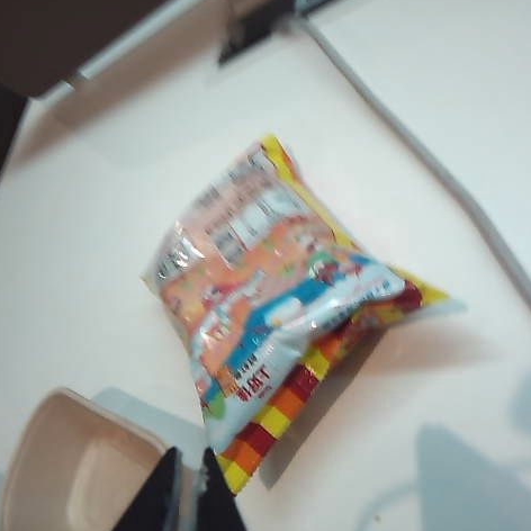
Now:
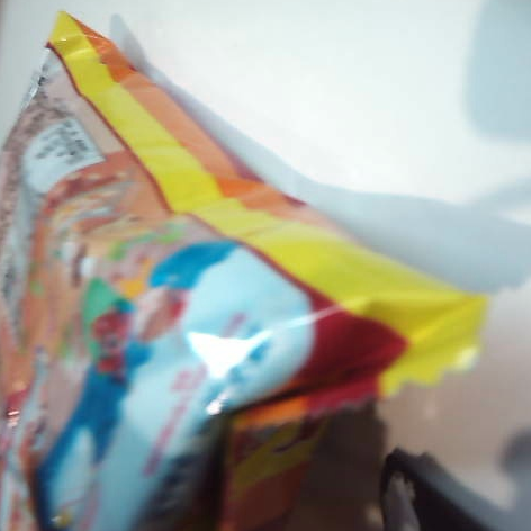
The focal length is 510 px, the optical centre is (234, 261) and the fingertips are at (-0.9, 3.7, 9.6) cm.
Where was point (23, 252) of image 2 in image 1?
[251, 232]
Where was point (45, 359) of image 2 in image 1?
[262, 274]
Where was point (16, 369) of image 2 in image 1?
[229, 275]
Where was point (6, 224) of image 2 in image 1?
[230, 215]
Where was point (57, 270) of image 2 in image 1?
[293, 244]
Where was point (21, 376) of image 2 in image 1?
[236, 278]
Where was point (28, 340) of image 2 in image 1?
[246, 266]
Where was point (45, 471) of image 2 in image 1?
[259, 310]
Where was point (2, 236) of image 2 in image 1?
[225, 220]
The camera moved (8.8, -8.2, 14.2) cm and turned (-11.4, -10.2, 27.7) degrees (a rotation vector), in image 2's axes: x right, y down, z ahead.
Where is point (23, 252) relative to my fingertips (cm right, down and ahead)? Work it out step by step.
Same point in image 1: (251, 232)
Lens distortion: small
With the camera's turn undone = (251, 232) rotated by (11.4, 10.2, -27.7) degrees = (301, 103)
Parallax in x = 301 - 23 = 278 px
Pixels from centre = 301 - 234 = 67 px
Depth = (focal length * move right - pixels from centre * move ahead) / parallax = (510 * 8.8 - 67 * 14.2) / 278 = (4488 - 951.4) / 278 = 3536.6 / 278 = 12.7 cm
Right of the camera = (x - centre x) * depth / focal length = (23 - 234) * 12.7 / 510 = -5.3 cm
Down from the camera = (y - centre y) * depth / focal length = (252 - 261) * 12.7 / 510 = -0.2 cm
Offset = (right, down, depth) - fingertips = (-5.3, -0.2, 12.7) - (-0.9, 3.7, 9.6) = (-4.4, -3.9, 3.1) cm
Between the fingers? no
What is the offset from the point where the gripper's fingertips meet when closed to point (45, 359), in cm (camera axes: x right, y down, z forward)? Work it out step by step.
Same point in image 1: (262, 274)
Lens distortion: small
With the camera's turn undone = (262, 274) rotated by (11.4, 10.2, -27.7) degrees = (331, 137)
Parallax in x = 331 - 45 = 286 px
Pixels from centre = 331 - 234 = 97 px
Depth = (focal length * move right - pixels from centre * move ahead) / parallax = (510 * 8.8 - 97 * 14.2) / 286 = (4488 - 1377.4) / 286 = 3110.6 / 286 = 10.9 cm
Right of the camera = (x - centre x) * depth / focal length = (45 - 234) * 10.9 / 510 = -4.0 cm
Down from the camera = (y - centre y) * depth / focal length = (359 - 261) * 10.9 / 510 = 2.1 cm
Offset = (right, down, depth) - fingertips = (-4.0, 2.1, 10.9) - (-0.9, 3.7, 9.6) = (-3.1, -1.6, 1.3) cm
Between the fingers? no
